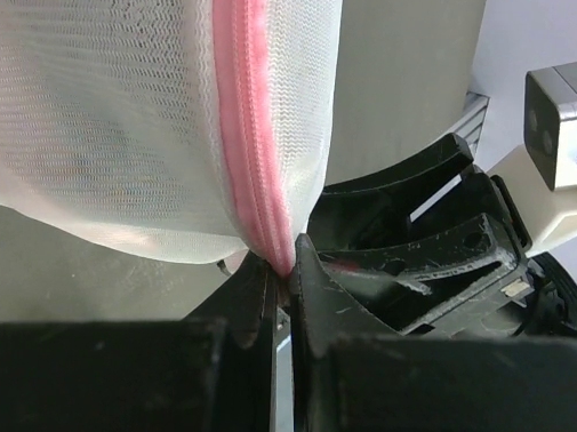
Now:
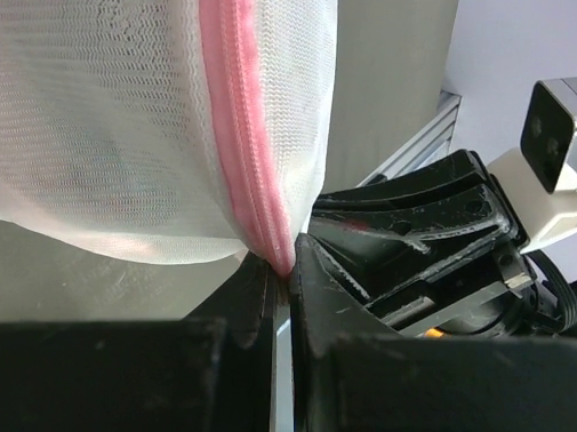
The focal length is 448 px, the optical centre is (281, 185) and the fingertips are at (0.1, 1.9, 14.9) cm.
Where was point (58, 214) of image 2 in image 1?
[60, 202]
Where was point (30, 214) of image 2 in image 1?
[32, 201]
